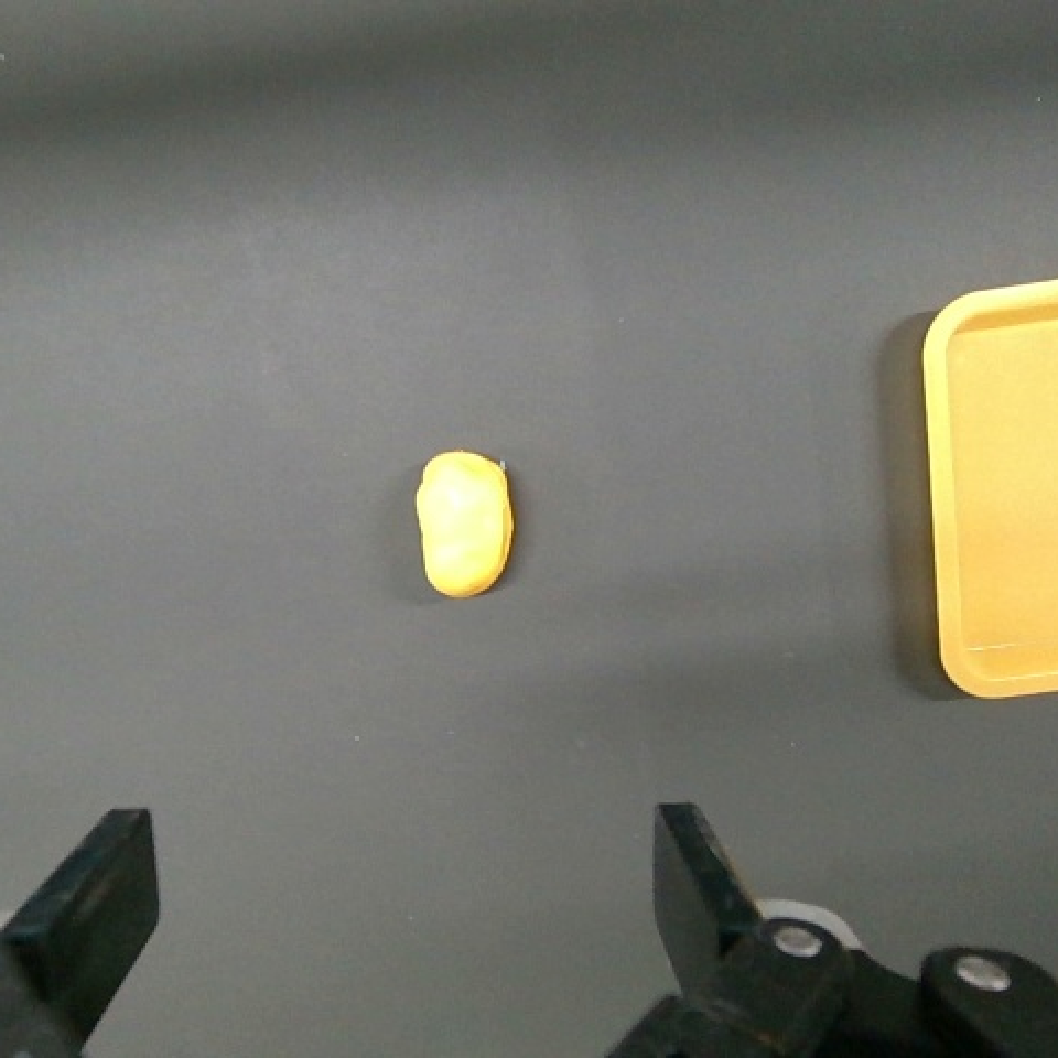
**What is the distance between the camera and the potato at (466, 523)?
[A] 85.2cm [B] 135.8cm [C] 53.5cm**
C

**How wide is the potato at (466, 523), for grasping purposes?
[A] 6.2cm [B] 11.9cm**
A

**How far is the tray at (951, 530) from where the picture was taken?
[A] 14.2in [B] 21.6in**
B

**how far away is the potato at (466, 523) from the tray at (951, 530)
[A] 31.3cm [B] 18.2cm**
A

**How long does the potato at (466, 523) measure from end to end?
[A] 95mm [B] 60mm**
A

